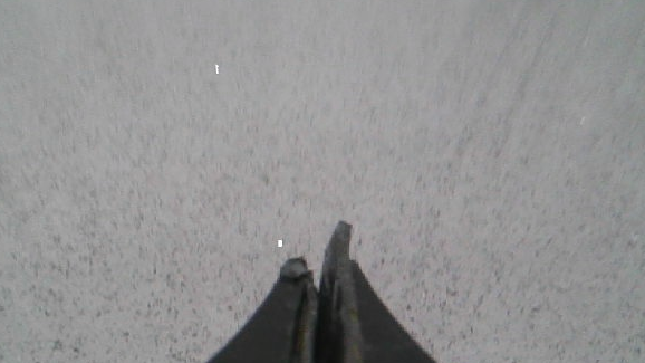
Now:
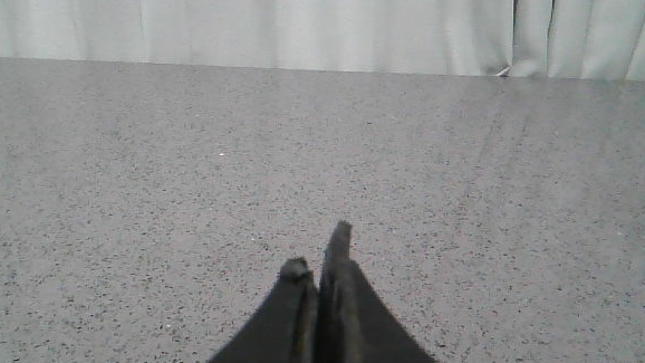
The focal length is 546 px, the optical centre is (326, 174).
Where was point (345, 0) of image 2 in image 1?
out of view
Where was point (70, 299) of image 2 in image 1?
[58, 241]
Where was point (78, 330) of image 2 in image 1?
[68, 276]
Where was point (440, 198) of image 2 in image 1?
[455, 122]
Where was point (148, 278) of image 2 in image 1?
[141, 217]
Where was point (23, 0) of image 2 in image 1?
out of view
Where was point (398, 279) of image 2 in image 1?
[408, 219]
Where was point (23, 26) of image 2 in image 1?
out of view
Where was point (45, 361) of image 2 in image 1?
[34, 312]
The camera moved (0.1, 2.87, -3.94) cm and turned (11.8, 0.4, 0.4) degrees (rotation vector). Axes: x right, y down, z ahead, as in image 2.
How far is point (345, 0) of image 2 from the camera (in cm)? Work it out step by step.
In image 1: out of view, so can't triangulate
Estimated depth ~ 76.0 cm
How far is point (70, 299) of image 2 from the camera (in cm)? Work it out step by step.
In image 1: (58, 241)
Lens distortion: small
With the camera's turn undone = (58, 241) rotated by (-11.8, -0.4, -0.4) degrees = (41, 362)
Parallax in y = 362 - 299 = 63 px
Pixels from centre = 362 - 174 = 188 px
Depth = (focal length * move down - pixels from centre * move ahead) / parallax = (546 * 2.87 - 188 * (-3.94)) / 63 = (1567.02 - (-740.72)) / 63 = 2307.74 / 63 = 36.6 cm
